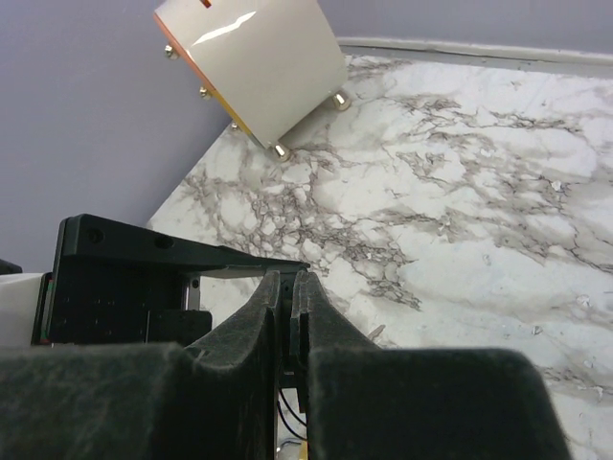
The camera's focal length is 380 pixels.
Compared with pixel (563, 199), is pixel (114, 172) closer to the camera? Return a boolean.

False

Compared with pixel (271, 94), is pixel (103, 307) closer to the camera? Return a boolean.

True

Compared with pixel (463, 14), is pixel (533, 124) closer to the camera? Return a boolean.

True

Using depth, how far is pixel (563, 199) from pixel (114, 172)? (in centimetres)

70.3cm.

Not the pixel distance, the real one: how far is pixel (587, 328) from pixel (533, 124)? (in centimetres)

23.6cm.

